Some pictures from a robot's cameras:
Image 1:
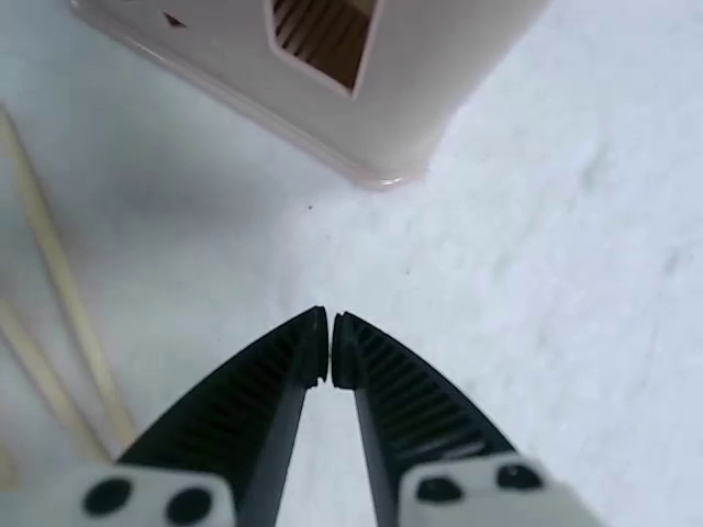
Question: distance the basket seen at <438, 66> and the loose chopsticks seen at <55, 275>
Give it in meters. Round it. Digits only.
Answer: 0.14

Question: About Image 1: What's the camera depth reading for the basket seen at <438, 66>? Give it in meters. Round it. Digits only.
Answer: 0.10

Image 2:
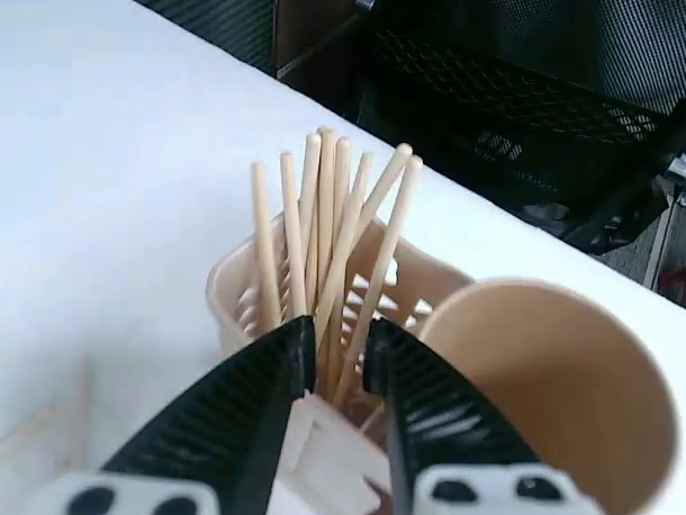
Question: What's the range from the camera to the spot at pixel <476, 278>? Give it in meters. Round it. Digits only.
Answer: 0.40

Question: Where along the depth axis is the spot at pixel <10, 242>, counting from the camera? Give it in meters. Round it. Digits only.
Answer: 0.35

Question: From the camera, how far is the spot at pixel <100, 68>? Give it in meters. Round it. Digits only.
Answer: 0.46

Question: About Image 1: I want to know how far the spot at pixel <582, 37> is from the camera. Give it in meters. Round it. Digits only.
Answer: 0.20

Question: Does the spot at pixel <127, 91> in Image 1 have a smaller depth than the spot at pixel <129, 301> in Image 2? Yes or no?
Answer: yes

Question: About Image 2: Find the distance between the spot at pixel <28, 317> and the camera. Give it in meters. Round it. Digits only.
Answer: 0.32

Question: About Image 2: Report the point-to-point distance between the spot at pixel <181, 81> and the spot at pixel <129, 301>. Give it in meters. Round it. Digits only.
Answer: 0.23

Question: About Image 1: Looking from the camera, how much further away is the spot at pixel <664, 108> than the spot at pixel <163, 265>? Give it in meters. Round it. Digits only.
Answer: 0.03

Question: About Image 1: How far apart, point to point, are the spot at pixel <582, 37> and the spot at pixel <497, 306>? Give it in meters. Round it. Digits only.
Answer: 0.11

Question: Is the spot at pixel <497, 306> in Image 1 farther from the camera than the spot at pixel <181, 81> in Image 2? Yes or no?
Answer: no

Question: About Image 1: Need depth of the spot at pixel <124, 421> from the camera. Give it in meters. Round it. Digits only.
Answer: 0.17

